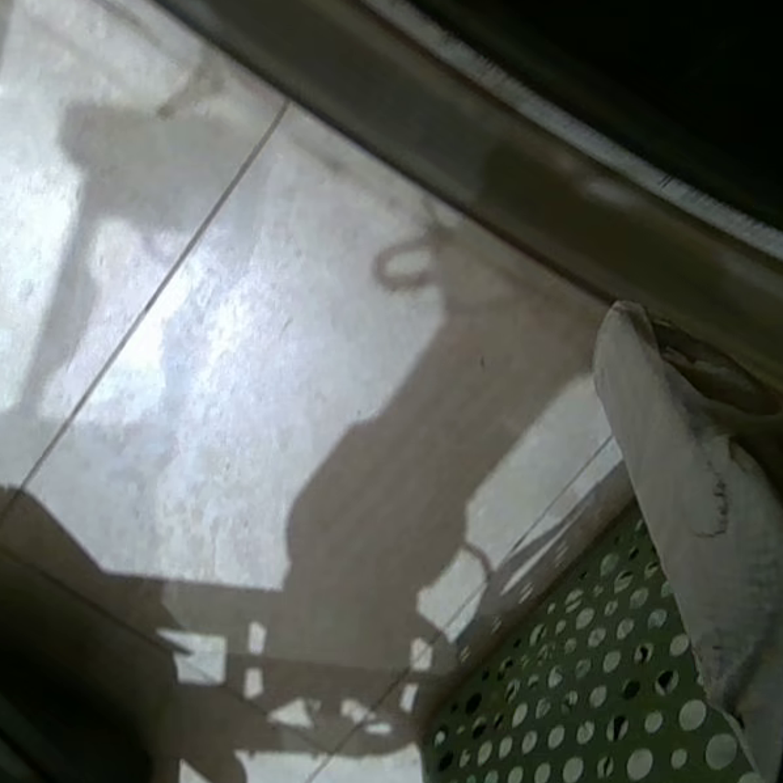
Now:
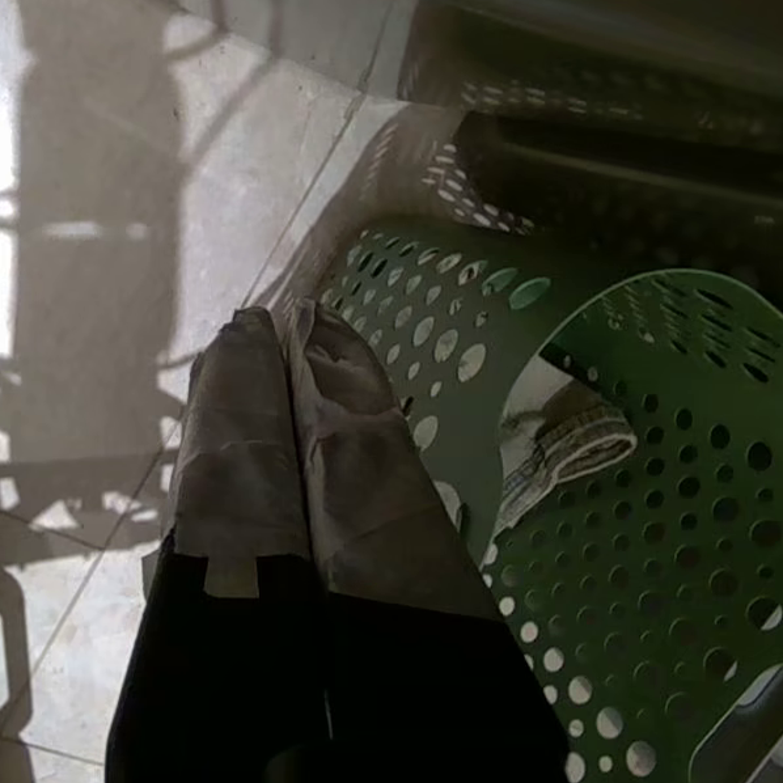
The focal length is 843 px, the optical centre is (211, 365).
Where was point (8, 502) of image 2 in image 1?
[252, 691]
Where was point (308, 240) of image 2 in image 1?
[592, 495]
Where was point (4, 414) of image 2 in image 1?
[266, 610]
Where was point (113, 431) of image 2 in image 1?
[364, 643]
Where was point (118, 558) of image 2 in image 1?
[344, 765]
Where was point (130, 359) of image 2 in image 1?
[394, 580]
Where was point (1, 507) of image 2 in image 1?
[245, 695]
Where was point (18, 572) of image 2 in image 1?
[247, 759]
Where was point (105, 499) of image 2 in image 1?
[343, 706]
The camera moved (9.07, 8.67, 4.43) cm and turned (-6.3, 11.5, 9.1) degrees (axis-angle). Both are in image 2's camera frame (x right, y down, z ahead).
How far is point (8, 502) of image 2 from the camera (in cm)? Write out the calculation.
Match in image 1: (252, 691)
Lens distortion: small
Without the rotation = (252, 691) rotated by (6.3, -11.5, -9.1) degrees = (127, 593)
Shift in x = 127 − 8 = 119 px
Pixels from centre = 127 − 211 = -84 px
Depth = (focal length × move right − pixels from centre × move ahead) ÷ shift = (843 × 9.07 − (-84) × 4.43) ÷ 119 = (7646.01 − (-372.12)) ÷ 119 = 8018.13 ÷ 119 = 67.4 cm
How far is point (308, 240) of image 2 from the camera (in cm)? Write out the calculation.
Match in image 1: (592, 495)
Lens distortion: small
Without the rotation = (592, 495) rotated by (6.3, -11.5, -9.1) degrees = (409, 352)
Shift in y = 352 − 240 = 112 px
Pixels from centre = 352 − 365 = -13 px
Depth = (focal length × move down − pixels from centre × move ahead) ÷ shift = (843 × 8.67 − (-13) × 4.43) ÷ 112 = (7308.81 − (-57.59)) ÷ 112 = 7366.4 ÷ 112 = 65.8 cm
